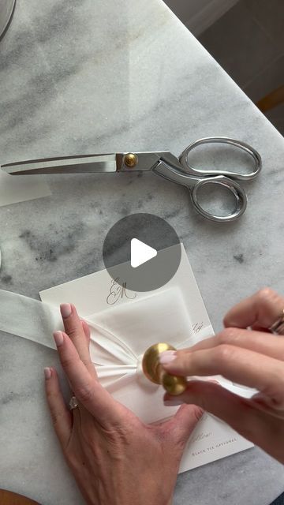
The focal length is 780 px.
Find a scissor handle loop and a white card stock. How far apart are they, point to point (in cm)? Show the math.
Scissor handle loop: at (222, 172), depth ≈ 65.9 cm
White card stock: at (133, 338), depth ≈ 65.2 cm
Offset across the image ≈ 15.8 cm
Depth offset = 65.9 − 65.2 = 0.7 cm
Distance = √(offset across the image² + depth offset²) = √(15.8² + 0.7²) = 15.8 cm
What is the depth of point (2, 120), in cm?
65.1
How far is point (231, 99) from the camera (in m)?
0.67
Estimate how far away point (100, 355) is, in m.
0.65
